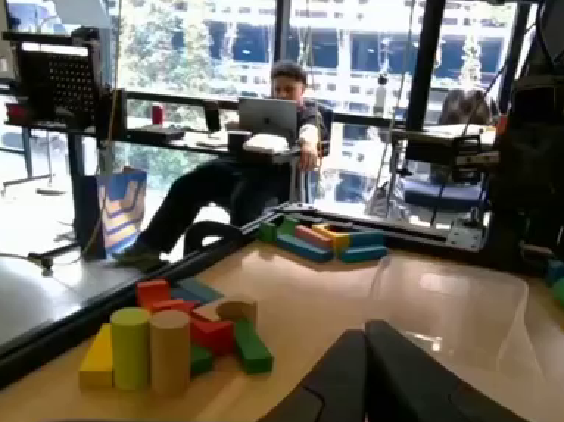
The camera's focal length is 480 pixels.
Prompt: Let me know whether the plain wooden cylinder @ (171, 355) exceeds 0.6 in in width.
A) No
B) Yes
Response: B)

Prompt: Sanity check: how long is the plain wooden cylinder @ (171, 355) really?
A) 2.6 in
B) 1.5 in
C) 0.9 in
Response: A)

Prompt: How far is the red block @ (214, 333) from where the picture was taken?
A) 3.8 in
B) 16.6 in
C) 34.5 in
D) 8.0 in
Response: B)

